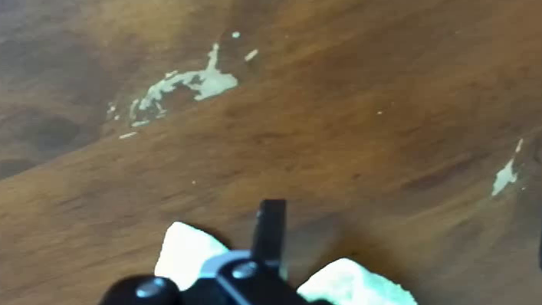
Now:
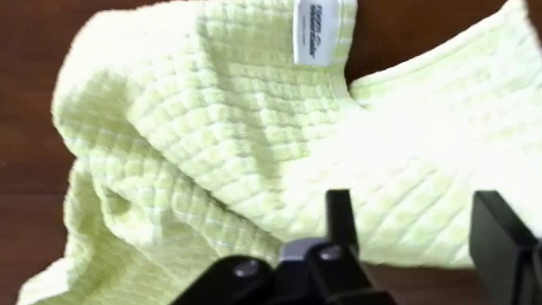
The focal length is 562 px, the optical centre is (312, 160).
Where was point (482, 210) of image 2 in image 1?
on the gripper
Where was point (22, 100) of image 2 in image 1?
out of view
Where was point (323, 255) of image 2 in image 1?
on the gripper
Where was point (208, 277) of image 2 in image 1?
on the gripper
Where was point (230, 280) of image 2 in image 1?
on the gripper
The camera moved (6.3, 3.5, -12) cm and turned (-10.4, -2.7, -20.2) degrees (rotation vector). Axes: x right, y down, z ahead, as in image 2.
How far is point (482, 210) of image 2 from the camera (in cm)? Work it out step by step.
Match in image 1: it moves with the camera, so can't triangulate
Depth: about 15.7 cm
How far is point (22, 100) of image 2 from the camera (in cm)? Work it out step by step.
Match in image 1: out of view, so can't triangulate
Depth: about 36.7 cm
